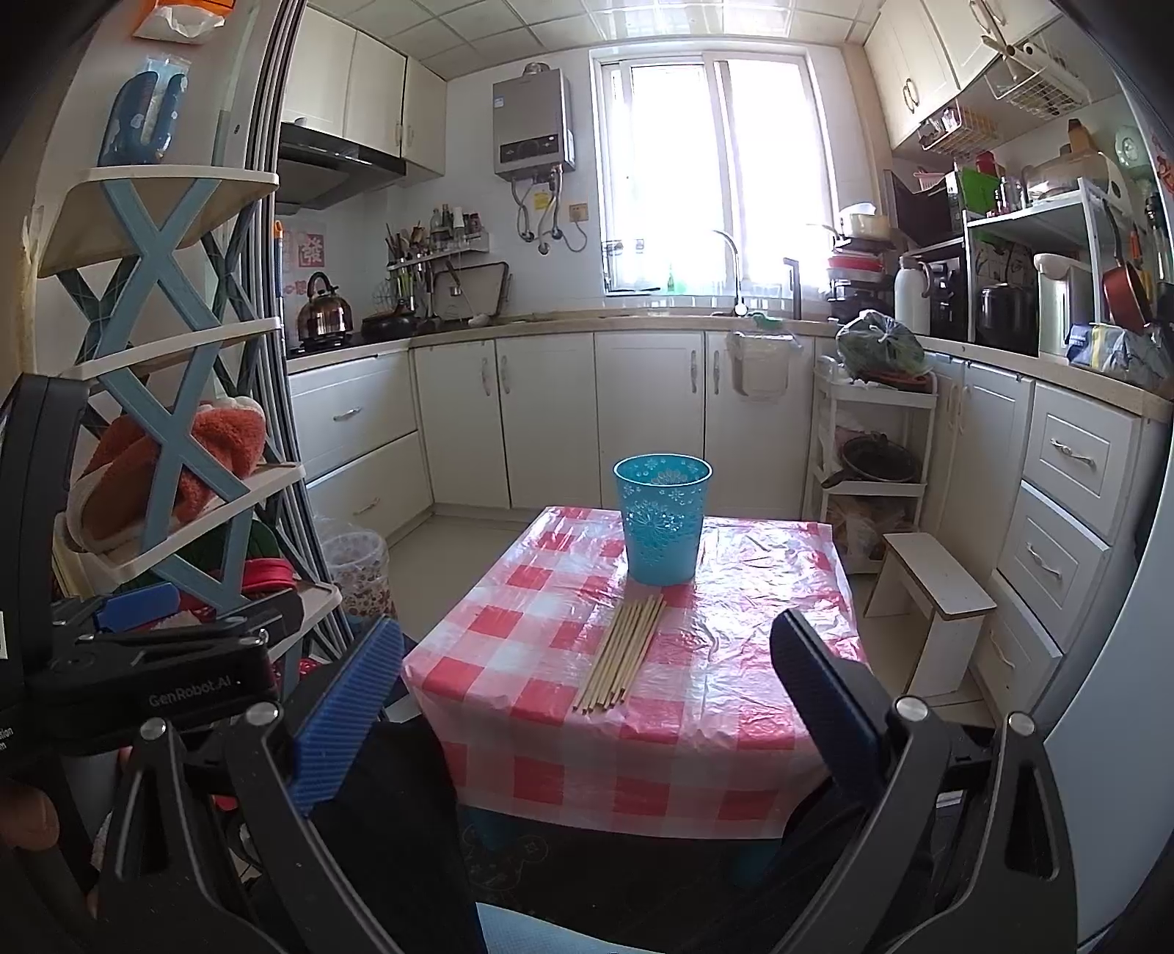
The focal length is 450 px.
Q: Which statement about distance from the camera is false: the blue perforated cup is nearer or the storage cart is nearer?
A: The storage cart is nearer
Q: Which way should the storage cart be pushed to move it toward the middle of the photo, left or right?
A: Left
Q: Nudge the storage cart a little leftward in the picture: are the blue perforated cup and the storage cart then closer together or further apart?
A: Closer together
Q: Would an on-camera flash light the storage cart less strongly than the blue perforated cup?
A: Yes
